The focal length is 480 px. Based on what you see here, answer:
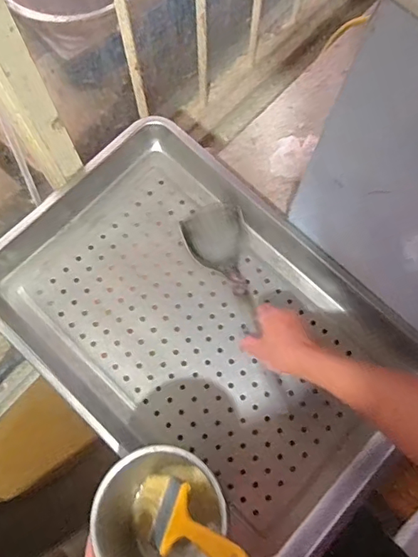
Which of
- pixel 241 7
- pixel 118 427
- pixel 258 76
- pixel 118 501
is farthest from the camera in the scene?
pixel 258 76

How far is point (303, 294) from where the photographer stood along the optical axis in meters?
0.721

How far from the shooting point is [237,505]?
62.8 centimetres

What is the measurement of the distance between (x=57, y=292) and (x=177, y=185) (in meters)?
0.250

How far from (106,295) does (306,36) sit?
0.786 metres

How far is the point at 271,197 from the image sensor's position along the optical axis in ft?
2.524

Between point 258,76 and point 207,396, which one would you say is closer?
point 207,396

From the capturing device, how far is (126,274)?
72.2 cm

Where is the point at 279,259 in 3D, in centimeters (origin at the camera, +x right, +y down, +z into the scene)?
(10.7, -2.8, 72.9)

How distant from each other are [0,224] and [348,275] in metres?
0.566

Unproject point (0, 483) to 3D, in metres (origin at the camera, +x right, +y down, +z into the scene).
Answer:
(-0.485, 0.476, 1.080)

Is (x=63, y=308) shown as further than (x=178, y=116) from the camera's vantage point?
No

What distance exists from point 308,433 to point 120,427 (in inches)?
10.28

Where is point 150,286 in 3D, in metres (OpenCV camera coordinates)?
(-0.089, 0.013, 0.715)

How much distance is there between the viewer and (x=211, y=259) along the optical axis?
71.7 centimetres

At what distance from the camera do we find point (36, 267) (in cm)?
71.6

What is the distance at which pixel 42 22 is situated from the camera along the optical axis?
2.823 ft

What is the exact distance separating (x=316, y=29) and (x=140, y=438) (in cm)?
97.2

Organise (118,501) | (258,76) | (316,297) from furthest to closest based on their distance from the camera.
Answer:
(258,76), (316,297), (118,501)

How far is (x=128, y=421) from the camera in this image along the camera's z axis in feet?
2.136

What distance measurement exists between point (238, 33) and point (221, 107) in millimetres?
140

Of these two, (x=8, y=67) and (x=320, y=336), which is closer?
(x=8, y=67)

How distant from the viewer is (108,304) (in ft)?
2.305
